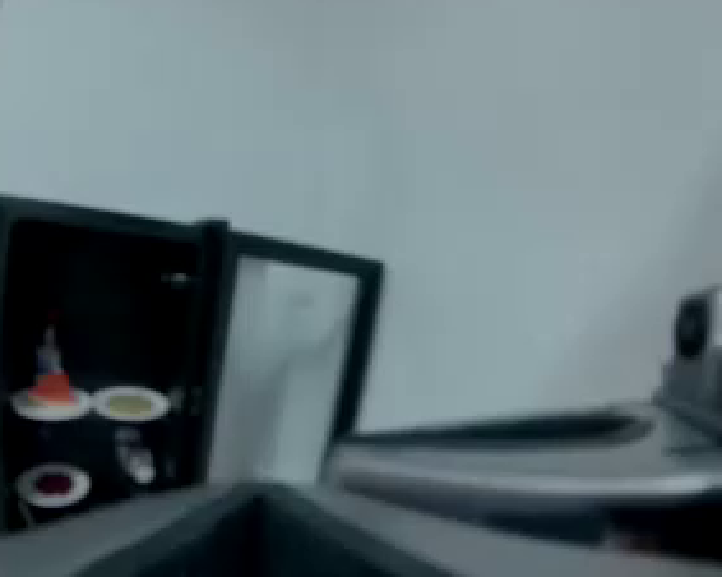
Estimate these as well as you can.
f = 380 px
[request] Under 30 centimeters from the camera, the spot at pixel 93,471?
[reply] No
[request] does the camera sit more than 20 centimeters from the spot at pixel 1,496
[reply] Yes
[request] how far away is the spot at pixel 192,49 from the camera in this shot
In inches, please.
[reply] 33.2 inches
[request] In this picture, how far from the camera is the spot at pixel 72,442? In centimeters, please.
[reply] 71.1 centimeters
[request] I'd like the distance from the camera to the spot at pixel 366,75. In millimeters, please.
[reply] 927 millimeters
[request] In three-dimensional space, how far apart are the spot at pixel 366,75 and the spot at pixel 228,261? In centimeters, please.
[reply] 65.4 centimeters
